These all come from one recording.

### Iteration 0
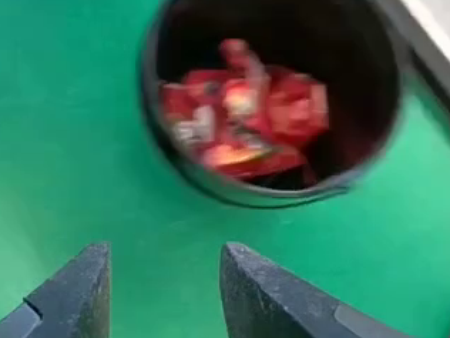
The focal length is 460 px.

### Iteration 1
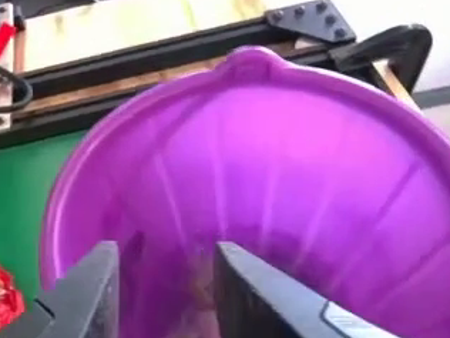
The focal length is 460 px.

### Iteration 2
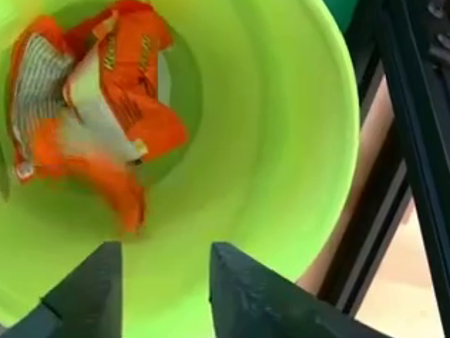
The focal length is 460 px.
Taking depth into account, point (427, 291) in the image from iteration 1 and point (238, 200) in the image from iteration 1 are 12 centimetres apart.
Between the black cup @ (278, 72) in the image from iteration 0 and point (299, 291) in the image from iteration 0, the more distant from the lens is the black cup @ (278, 72) in the image from iteration 0.
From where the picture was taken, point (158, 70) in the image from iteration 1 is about 43 centimetres away.
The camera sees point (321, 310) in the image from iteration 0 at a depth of 8 centimetres.
